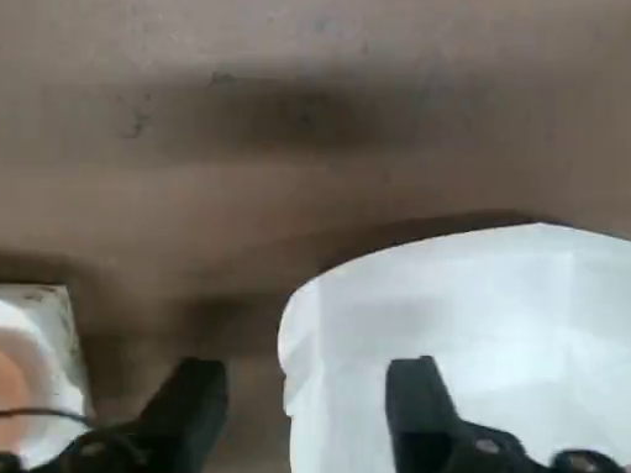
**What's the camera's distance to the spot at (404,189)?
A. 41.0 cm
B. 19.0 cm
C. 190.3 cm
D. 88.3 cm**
B

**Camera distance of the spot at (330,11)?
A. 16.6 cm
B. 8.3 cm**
A

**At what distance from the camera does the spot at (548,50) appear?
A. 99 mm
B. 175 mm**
B

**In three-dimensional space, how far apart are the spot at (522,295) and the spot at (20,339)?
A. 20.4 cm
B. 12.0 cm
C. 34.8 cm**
A

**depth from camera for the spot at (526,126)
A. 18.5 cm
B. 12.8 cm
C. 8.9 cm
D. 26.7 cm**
A

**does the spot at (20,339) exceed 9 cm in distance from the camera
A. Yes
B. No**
A

